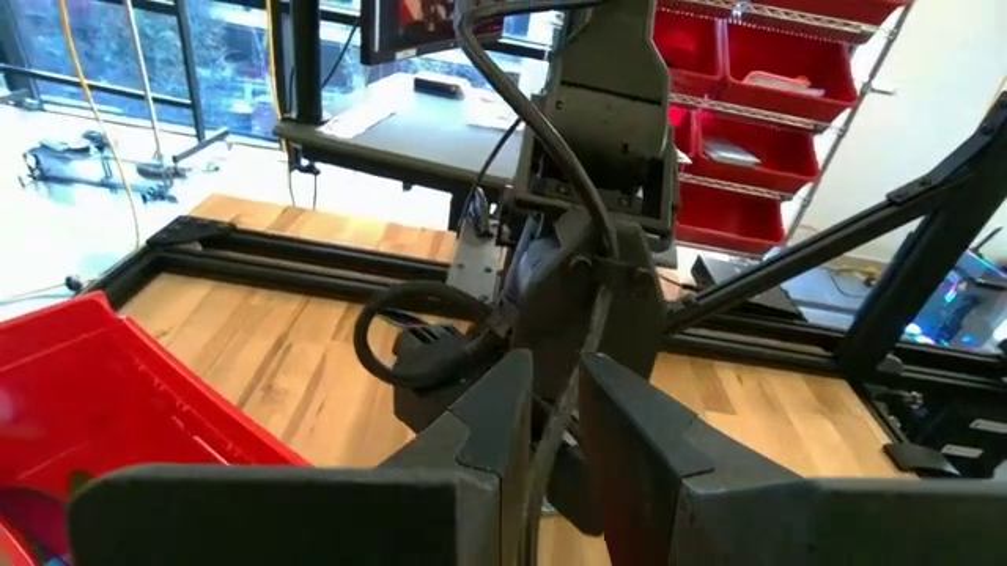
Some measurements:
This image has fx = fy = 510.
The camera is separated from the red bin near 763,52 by 204.6 centimeters.
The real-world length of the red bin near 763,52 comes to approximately 52.7 centimeters.
